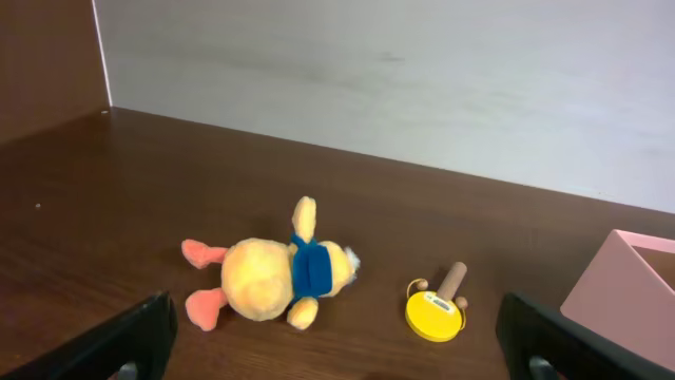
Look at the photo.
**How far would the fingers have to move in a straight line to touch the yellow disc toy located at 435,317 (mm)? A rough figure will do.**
roughly 246 mm

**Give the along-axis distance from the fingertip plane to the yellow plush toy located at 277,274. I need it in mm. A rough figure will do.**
Looks like 144 mm.

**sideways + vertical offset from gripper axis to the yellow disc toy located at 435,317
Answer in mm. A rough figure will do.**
Go 88 mm right and 167 mm down.

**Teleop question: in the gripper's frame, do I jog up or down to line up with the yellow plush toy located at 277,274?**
Move the gripper down.

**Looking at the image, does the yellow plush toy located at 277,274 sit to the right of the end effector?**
No.

